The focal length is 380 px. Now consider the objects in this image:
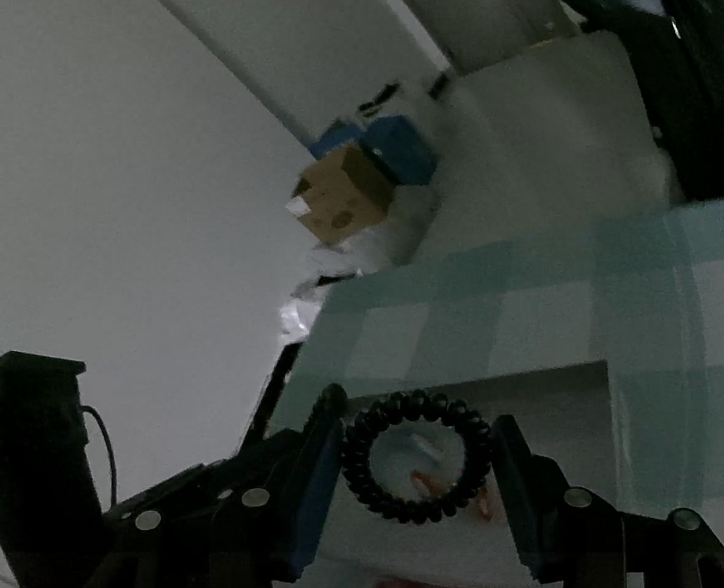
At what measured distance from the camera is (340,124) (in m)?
1.437

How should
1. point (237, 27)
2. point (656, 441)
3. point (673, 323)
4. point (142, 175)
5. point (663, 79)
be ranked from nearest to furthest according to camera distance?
point (656, 441)
point (673, 323)
point (663, 79)
point (142, 175)
point (237, 27)

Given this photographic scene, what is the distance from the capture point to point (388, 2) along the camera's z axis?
5.983 ft

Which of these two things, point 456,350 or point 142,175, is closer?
point 456,350

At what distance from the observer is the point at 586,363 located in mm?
134

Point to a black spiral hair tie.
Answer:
(416,458)

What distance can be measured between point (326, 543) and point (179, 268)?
938mm

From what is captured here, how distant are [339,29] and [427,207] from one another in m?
1.113

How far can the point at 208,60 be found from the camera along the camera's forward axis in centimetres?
105.1

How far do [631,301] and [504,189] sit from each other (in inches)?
38.06

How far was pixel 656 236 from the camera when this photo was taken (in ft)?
0.668

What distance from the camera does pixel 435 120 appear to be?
148.0 cm

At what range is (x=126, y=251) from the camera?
88.3 centimetres

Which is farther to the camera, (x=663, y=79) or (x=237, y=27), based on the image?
(x=237, y=27)

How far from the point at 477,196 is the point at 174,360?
101.8 centimetres

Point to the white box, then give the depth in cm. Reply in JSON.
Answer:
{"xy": [562, 389], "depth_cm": 15.2}

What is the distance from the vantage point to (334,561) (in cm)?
21.7

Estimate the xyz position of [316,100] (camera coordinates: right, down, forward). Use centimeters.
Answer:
(-20.9, -78.8, 140.6)

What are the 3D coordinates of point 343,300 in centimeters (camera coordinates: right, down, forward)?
(-2.1, 0.7, 41.9)
